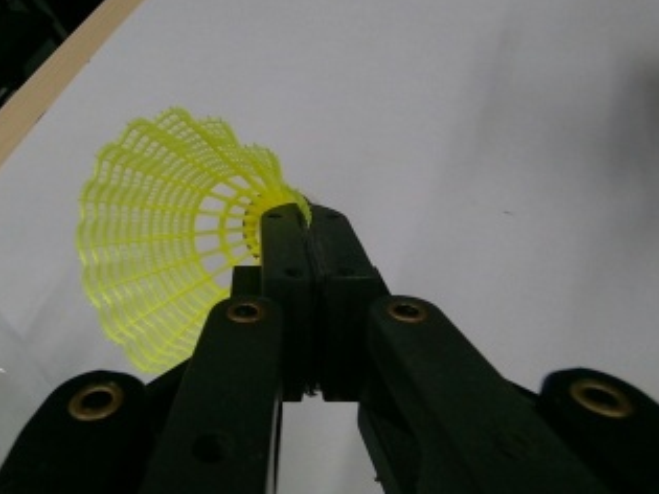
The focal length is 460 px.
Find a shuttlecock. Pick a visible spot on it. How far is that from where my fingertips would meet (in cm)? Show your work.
Where the fingertips would meet: pixel (310, 251), depth ≈ 11.2 cm
Shuttlecock: pixel (162, 252), depth ≈ 16.0 cm
Forward = object depth - fingertip depth = 16.0 - 11.2 = 4.8 cm
Right of the fingertips ≈ -4.8 cm
Down from the fingertips ≈ 0.1 cm
Distance = sqrt(forward^2 + right^2 + down^2) = sqrt(4.8^2 + (-4.8)^2 + 0.1^2) = 6.8 cm
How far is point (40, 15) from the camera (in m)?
1.070
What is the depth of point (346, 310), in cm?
8.4
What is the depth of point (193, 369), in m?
0.063
